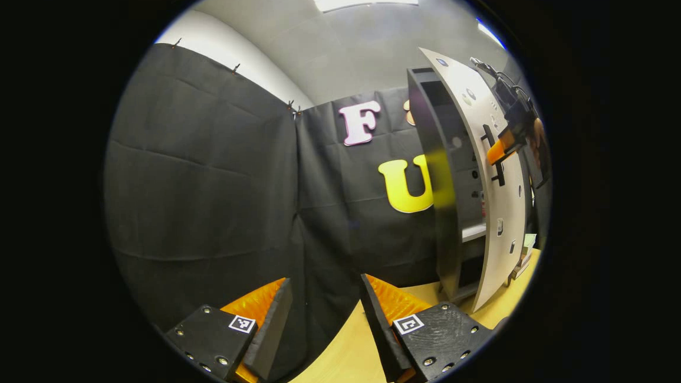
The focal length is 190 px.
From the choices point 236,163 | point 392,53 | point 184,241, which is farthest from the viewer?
point 392,53

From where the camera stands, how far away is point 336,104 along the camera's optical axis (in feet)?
4.33

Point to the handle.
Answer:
(500,174)

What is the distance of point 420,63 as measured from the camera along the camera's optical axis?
2.03m

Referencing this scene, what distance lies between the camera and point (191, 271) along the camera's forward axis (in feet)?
1.96

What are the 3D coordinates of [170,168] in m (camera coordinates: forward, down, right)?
(0.593, -0.115, -0.781)

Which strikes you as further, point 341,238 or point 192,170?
point 341,238

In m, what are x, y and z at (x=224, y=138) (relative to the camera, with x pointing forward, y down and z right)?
(0.908, -0.349, -0.673)

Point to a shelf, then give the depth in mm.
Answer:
[472, 232], 490 mm

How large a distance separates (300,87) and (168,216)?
3.12 m

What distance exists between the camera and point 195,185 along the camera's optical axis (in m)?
0.72

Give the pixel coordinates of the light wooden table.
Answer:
(356,350)

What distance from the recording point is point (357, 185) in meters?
1.12

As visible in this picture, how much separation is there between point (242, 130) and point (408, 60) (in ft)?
8.74

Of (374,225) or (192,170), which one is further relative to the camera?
(374,225)

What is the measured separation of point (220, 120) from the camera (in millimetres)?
876

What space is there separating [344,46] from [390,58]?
2.369 ft

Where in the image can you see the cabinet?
(441, 179)

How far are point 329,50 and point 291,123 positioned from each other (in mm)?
1660

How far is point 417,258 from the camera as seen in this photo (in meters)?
0.94

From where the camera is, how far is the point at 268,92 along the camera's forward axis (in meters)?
1.33
